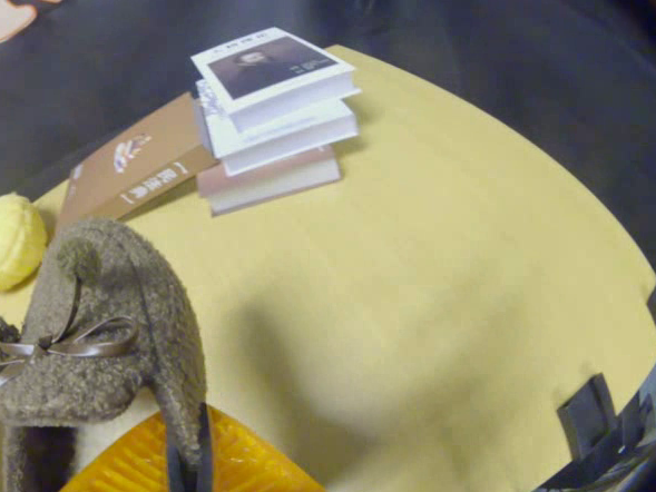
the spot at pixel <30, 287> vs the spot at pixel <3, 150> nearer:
The spot at pixel <30, 287>
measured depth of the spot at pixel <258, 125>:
41.3 centimetres
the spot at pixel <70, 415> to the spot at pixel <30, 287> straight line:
48.4 centimetres
